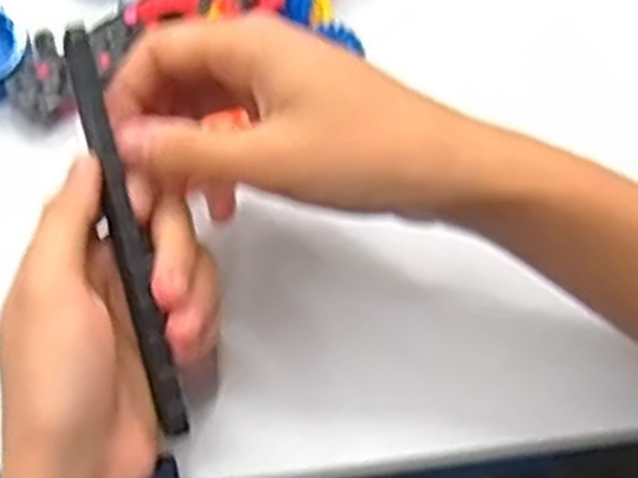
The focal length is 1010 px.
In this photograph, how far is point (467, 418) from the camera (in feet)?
1.333

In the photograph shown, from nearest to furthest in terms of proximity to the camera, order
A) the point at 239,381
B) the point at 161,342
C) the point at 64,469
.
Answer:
1. the point at 64,469
2. the point at 161,342
3. the point at 239,381

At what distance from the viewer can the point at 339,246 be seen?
427 mm

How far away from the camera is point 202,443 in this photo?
1.254 ft

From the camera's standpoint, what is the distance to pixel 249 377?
15.70 inches

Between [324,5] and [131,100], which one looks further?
[324,5]

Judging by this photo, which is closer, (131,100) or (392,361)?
(131,100)

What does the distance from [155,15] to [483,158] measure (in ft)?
0.595

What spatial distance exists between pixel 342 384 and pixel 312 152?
109mm

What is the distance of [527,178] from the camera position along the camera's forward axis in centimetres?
34.1

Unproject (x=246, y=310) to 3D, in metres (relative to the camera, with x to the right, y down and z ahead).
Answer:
(-0.029, 0.029, 0.409)

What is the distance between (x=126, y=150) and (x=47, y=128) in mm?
101

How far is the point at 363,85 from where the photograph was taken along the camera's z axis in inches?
13.63

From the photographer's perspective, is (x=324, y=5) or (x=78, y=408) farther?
(x=324, y=5)

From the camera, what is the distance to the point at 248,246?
1.367 ft

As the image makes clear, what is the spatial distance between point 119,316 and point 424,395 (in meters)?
0.126

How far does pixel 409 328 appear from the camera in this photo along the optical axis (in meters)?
0.420

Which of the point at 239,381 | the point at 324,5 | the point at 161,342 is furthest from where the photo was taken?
the point at 324,5

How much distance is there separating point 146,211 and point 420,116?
0.099 metres

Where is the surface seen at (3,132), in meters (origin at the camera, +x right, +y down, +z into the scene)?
(-0.140, -0.047, 0.438)

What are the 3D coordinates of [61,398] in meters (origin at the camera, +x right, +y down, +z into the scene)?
(-0.081, 0.050, 0.312)

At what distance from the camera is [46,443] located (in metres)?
0.312

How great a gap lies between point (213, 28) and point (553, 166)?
12.3cm
